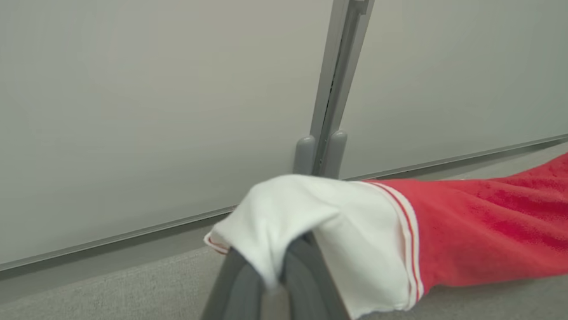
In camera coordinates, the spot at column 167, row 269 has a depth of 27.4 cm.
